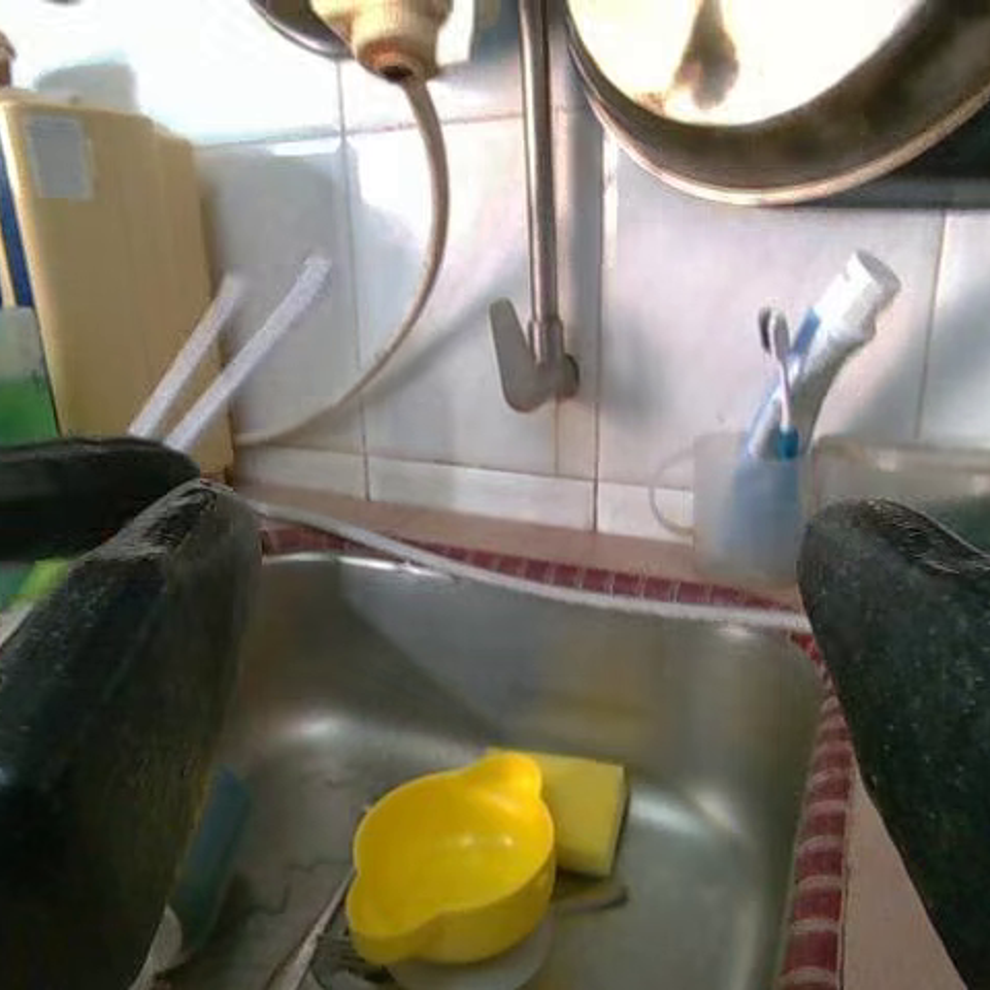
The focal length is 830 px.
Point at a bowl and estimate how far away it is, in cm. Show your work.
Position in the image: (456, 846)
Edges: (356, 861), (554, 856)
Apparent span = √((554 - 356)² + (861 - 856)²) = 198 px
Actual span ≈ 10.3 cm
Depth = focal length × actual span / apparent span = 830 × 10.3 / 198 = 43.2 cm
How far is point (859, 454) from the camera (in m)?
0.423
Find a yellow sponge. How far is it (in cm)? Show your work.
Position in the image: (584, 793)
Edges: (561, 867), (577, 756)
Apparent span = √((577 - 561)² + (867 - 756)²) = 112 px
Actual span ≈ 6.8 cm
Depth = focal length × actual span / apparent span = 830 × 6.8 / 112 = 50.4 cm
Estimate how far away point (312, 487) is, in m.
0.695
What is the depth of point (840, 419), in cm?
49.7
